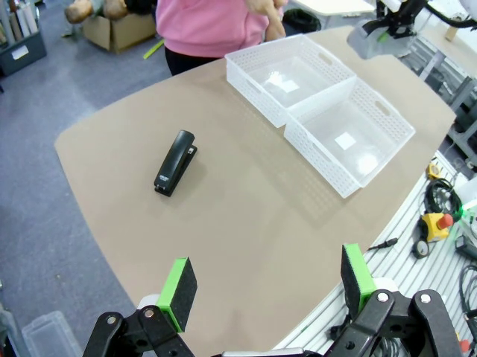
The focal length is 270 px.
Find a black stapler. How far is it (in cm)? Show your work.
Position in the image: (181, 152)
Endpoints: (159, 192), (191, 134)
Size in pixels = √((191 − 159)² + (192 − 134)²) = 66 px
Real size ≈ 11.9 cm
Depth = focal length × real size / size in pixels = 270 × 11.9 / 66 = 48.7 cm
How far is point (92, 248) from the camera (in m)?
1.243
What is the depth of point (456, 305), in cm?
57.0
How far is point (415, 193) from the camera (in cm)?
75.0
